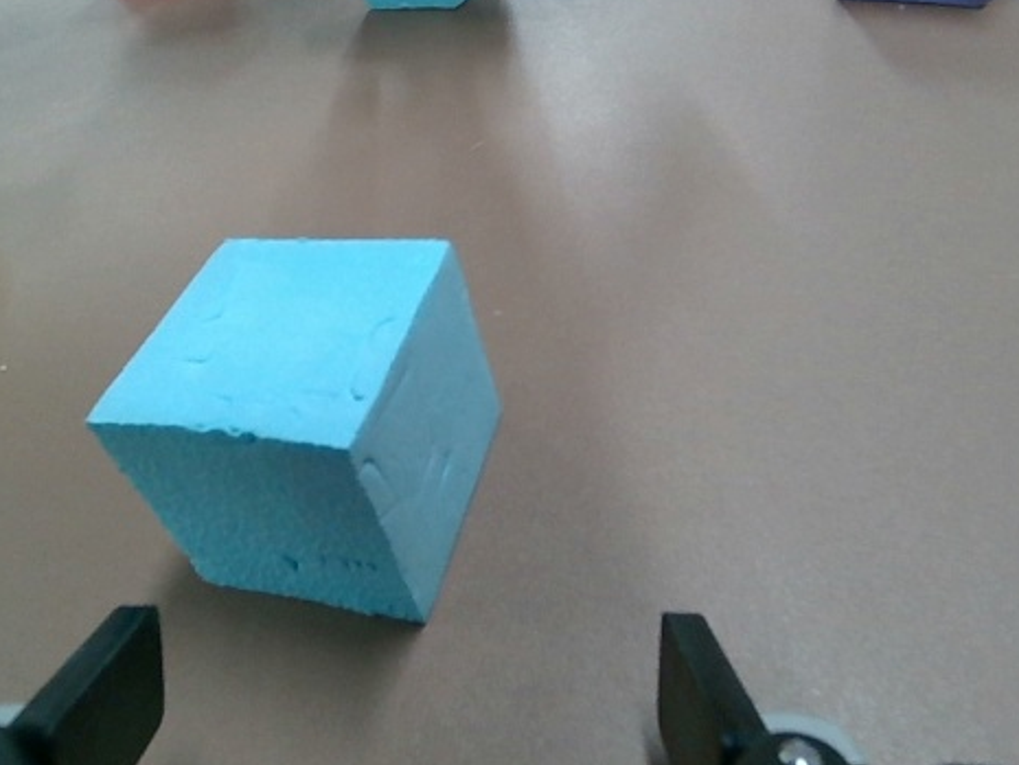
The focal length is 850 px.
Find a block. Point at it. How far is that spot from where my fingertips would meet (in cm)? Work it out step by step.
Where the fingertips would meet: pixel (418, 629), depth ≈ 16.4 cm
Block: pixel (301, 421), depth ≈ 15.3 cm
Ahead = object depth − fingertip depth = 15.3 − 16.4 = -1.1 cm
Right of the fingertips ≈ -2.0 cm
Down from the fingertips ≈ -4.2 cm
Straight-line distance = √(ahead² + right² + down²) = √((-1.1)² + (-2.0)² + (-4.2)²) = 4.8 cm
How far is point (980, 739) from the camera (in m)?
0.145
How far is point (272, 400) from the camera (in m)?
0.159
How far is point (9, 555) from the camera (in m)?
0.223
